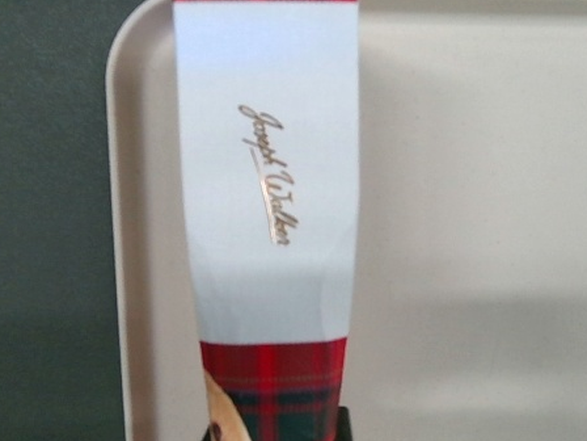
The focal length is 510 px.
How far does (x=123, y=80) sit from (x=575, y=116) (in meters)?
0.17

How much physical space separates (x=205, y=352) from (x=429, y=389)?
123 millimetres

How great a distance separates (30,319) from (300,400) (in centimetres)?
13.6

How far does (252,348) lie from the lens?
0.365 feet

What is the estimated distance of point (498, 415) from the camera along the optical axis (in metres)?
0.20

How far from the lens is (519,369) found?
7.95 inches

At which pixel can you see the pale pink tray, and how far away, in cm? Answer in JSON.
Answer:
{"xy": [547, 271], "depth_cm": 20.0}

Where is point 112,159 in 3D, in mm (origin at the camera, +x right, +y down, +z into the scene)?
(-65, -22, 188)

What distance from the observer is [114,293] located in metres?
0.20

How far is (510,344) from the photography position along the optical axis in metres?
0.20

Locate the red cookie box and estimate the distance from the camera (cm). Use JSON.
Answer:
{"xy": [269, 179], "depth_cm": 10.8}

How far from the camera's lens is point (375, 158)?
19.8cm

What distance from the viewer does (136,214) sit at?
19.5cm

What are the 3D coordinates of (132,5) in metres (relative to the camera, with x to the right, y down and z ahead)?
(-0.058, -0.077, 0.193)

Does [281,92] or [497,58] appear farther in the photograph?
[497,58]

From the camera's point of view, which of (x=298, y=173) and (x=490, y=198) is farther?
(x=490, y=198)

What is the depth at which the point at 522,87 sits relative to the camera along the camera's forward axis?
0.20m

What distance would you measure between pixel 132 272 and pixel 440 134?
0.13 metres

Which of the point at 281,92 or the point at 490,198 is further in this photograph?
the point at 490,198
